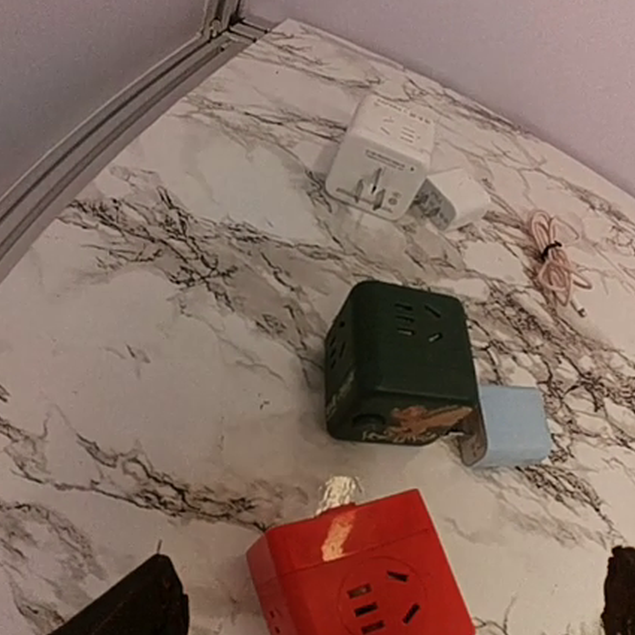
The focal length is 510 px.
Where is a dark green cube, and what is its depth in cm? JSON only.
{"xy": [401, 374], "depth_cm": 20.4}
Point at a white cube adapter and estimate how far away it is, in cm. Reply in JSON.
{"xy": [507, 435], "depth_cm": 24.5}
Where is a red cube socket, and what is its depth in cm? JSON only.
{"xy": [354, 583], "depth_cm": 14.7}
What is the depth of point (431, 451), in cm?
25.4
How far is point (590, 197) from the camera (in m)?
0.49
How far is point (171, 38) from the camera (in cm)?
41.5
